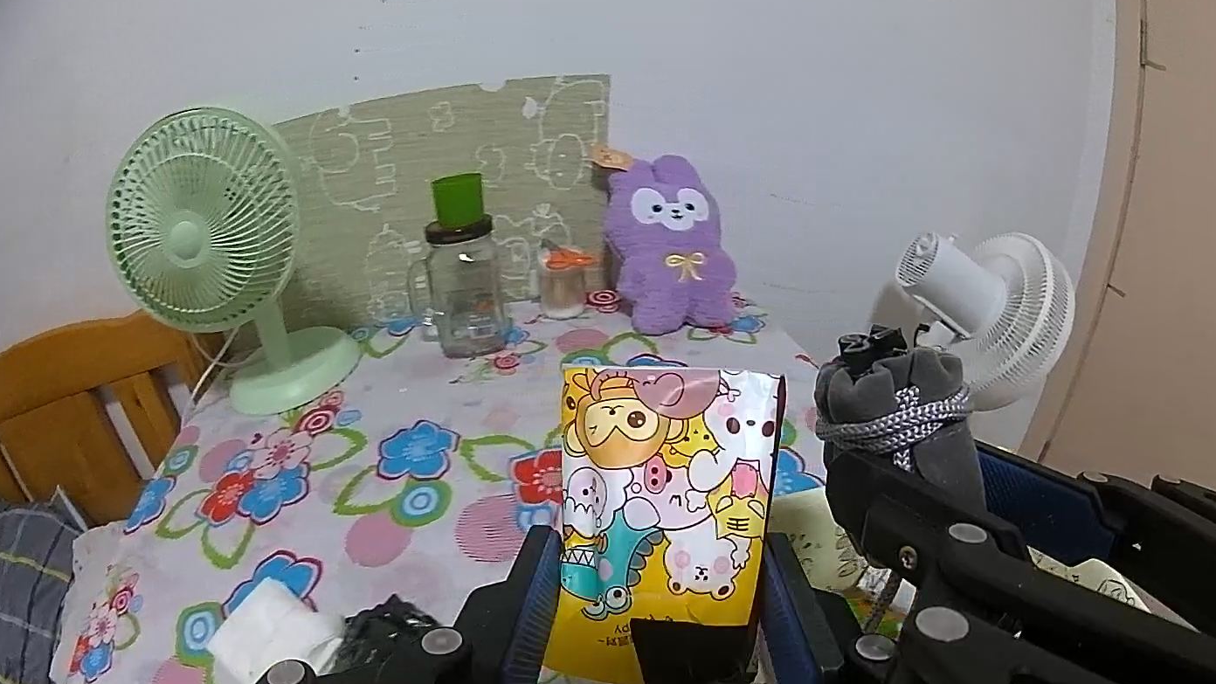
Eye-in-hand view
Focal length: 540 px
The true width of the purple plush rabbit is 4.7 inches.
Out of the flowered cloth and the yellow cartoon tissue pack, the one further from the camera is the flowered cloth.
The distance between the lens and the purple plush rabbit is 22.6 inches.
